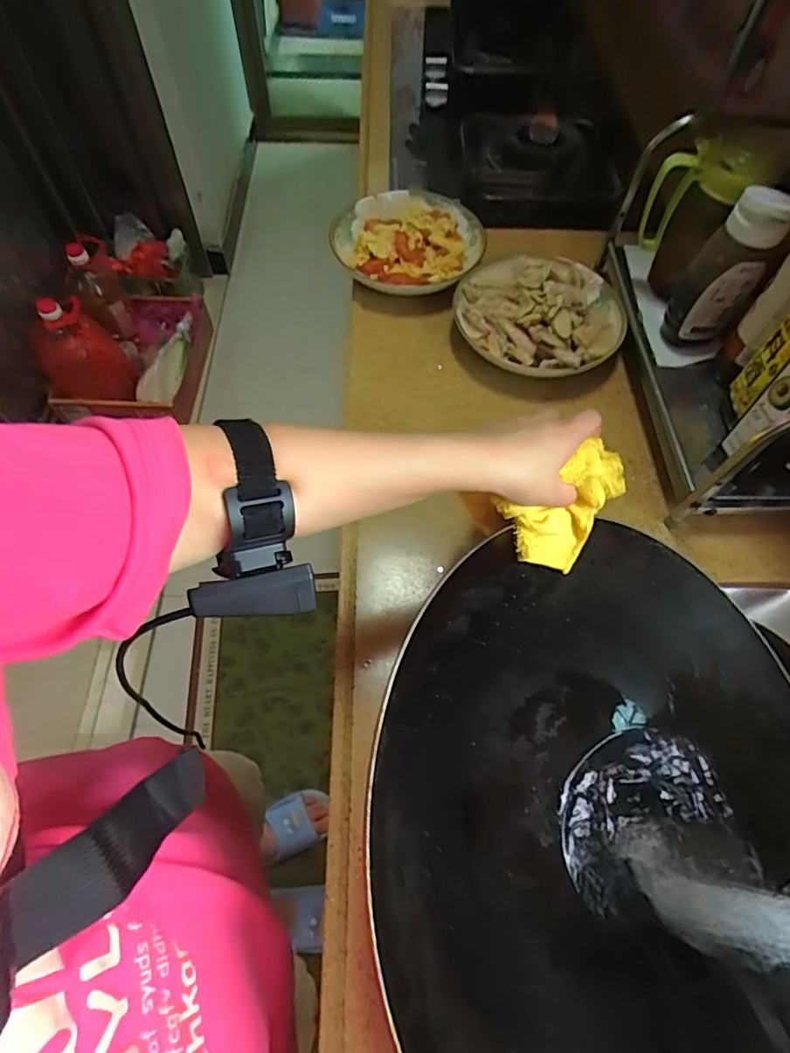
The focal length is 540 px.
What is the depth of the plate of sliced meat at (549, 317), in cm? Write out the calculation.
Opposite edges: (453, 318), (626, 318)
Actual size ≈ 20.7 cm
Apparent size = 626 - 453 = 173 px
Depth = focal length × actual size / apparent size = 540 × 20.7 / 173 = 64.6 cm
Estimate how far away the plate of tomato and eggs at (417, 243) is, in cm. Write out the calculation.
Opposite edges: (329, 243), (485, 243)
Actual size ≈ 20.6 cm
Apparent size = 485 - 329 = 156 px
Depth = focal length × actual size / apparent size = 540 × 20.6 / 156 = 71.3 cm
